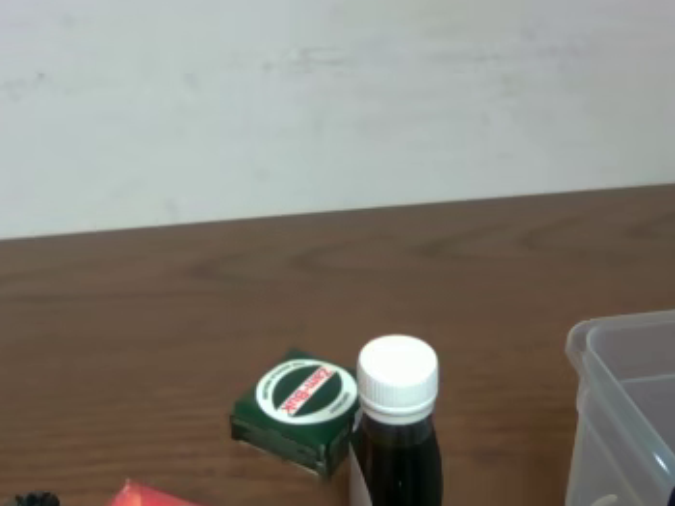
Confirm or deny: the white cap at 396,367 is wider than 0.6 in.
Yep.
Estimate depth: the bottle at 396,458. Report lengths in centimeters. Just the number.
23.5
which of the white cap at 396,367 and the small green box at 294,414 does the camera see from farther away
small green box
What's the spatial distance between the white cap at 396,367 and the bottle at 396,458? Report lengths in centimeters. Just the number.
3.6
